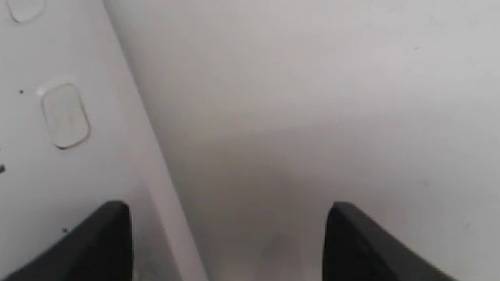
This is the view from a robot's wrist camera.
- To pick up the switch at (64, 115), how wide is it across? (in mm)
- 11 millimetres
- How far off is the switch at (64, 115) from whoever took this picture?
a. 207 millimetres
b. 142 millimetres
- b.
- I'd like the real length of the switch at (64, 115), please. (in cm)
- 1.8 centimetres
